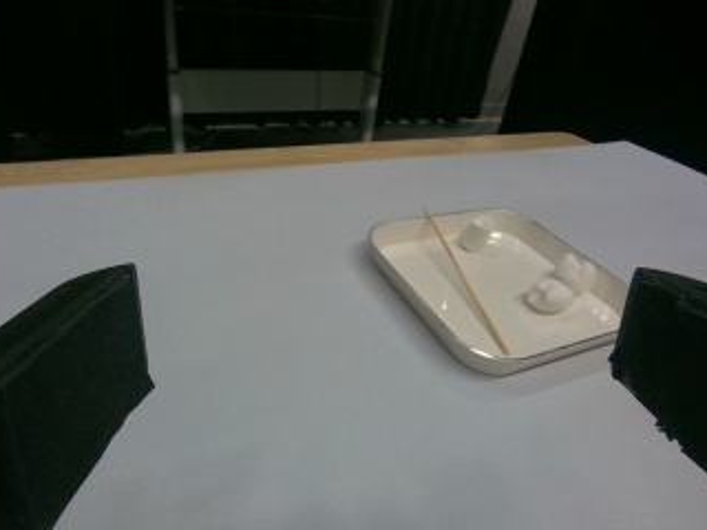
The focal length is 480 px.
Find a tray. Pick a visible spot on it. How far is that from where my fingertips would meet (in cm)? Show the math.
Where the fingertips would meet: at (374, 297), depth ≈ 11.4 cm
Tray: at (504, 270), depth ≈ 35.7 cm
Ahead = object depth - fingertip depth = 35.7 - 11.4 = 24.3 cm
Right of the fingertips ≈ 11.8 cm
Down from the fingertips ≈ -0.4 cm
Total distance = √(ahead² + right² + down²) = √(24.3² + 11.8² + (-0.4)²) = 27.0 cm
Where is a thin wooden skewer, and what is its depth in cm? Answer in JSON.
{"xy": [484, 314], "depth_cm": 30.6}
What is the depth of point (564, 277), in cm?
34.3
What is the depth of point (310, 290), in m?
0.315
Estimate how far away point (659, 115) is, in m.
1.026
